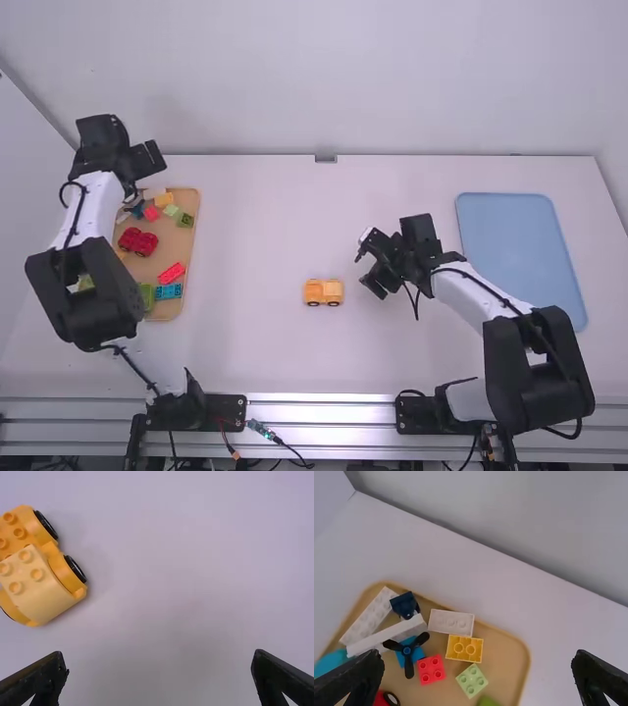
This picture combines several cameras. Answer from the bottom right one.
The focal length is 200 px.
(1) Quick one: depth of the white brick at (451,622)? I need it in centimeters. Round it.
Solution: 28 centimeters
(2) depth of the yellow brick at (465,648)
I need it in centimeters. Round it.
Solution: 26 centimeters
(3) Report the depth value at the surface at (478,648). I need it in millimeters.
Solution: 266 millimeters
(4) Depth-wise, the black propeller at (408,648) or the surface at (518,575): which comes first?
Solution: The black propeller at (408,648)
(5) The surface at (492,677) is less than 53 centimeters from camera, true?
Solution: Yes
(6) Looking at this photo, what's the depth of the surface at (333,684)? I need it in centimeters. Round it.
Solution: 6 centimeters
